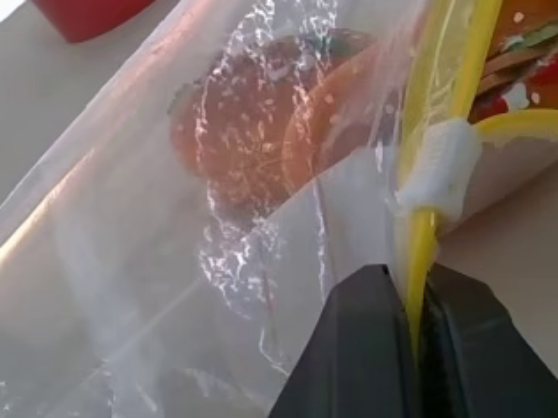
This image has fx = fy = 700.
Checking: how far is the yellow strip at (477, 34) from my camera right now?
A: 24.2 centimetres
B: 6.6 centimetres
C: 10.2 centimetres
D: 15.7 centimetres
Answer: C
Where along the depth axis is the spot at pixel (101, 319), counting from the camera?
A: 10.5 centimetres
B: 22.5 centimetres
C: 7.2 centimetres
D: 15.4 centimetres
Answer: B
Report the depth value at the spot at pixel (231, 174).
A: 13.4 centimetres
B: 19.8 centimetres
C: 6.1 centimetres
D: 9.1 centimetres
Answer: B
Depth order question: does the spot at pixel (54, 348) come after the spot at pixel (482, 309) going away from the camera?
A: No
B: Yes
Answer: B
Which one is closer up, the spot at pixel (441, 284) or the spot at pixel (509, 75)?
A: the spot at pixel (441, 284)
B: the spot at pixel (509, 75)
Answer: A
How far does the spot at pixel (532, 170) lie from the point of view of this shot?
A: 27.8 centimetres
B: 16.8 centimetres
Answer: B
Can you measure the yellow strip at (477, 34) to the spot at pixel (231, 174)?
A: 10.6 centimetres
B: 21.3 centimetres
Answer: A
